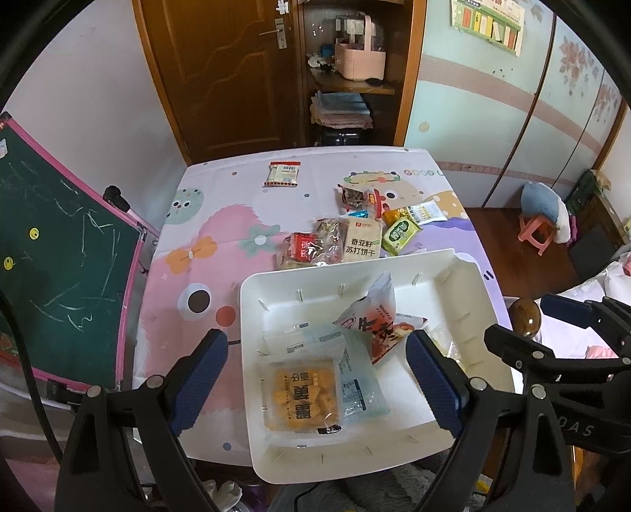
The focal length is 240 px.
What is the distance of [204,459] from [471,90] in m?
1.35

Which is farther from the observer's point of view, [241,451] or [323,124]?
[323,124]

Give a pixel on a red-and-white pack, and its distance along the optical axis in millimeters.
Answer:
(375, 319), 268 millimeters

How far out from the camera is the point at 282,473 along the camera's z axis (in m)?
0.18

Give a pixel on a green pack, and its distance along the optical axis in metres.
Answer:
(400, 234), 0.380 metres

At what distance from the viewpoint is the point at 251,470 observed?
23.2 centimetres

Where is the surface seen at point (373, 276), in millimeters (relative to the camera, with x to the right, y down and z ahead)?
(80, 12, 320)

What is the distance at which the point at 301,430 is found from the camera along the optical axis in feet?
0.70

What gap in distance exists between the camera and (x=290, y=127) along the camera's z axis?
135.3cm

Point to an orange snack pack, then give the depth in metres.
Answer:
(302,398), 0.229 metres

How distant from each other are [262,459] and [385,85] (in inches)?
45.32

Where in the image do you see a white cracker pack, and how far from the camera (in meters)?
(363, 242), 0.372 meters

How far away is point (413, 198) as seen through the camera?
0.46 m

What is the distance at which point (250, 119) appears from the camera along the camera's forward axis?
1.27 meters

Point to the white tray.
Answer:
(252, 327)

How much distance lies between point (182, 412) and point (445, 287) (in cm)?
37.8

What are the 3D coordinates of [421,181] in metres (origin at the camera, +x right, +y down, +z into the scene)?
(0.243, -0.195, 0.487)

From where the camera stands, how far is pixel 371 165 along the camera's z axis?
514 mm

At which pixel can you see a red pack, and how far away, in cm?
(302, 250), 34.0 cm

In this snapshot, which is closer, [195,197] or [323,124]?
[195,197]

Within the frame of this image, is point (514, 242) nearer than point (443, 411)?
No

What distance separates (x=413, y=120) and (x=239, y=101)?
3.244 ft

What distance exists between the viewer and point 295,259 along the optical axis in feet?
1.14
